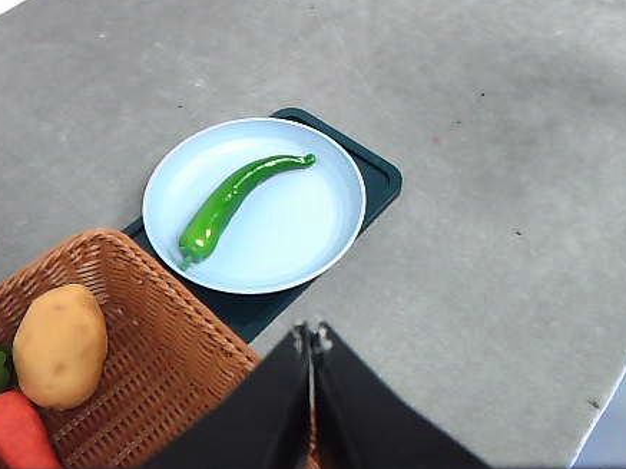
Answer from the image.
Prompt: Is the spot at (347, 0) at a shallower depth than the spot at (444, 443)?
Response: No.

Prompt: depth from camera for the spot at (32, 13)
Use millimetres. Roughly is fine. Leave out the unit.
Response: 791

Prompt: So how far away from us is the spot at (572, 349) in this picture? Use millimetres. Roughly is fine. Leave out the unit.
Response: 529

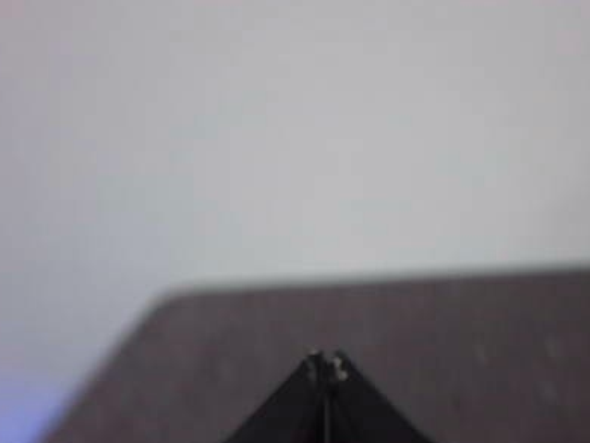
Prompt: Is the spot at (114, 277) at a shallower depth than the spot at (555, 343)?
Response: No.

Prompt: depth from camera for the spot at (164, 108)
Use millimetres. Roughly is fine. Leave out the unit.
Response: 812

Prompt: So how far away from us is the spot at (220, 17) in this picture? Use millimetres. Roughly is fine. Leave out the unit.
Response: 771

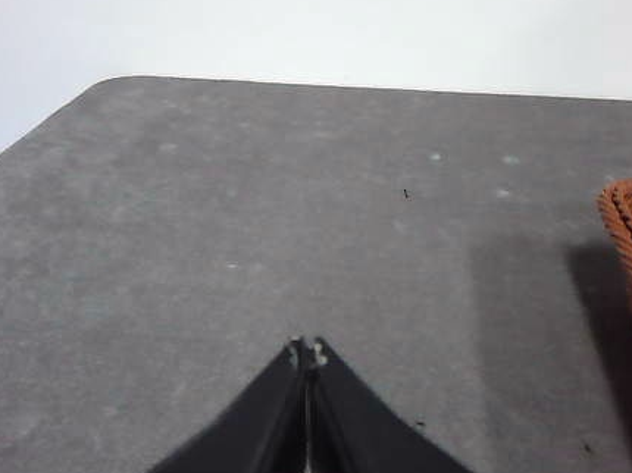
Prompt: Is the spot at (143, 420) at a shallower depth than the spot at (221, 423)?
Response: No.

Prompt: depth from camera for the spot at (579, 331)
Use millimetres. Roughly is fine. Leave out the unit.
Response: 371

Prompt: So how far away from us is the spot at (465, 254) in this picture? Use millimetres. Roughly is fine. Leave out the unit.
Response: 438

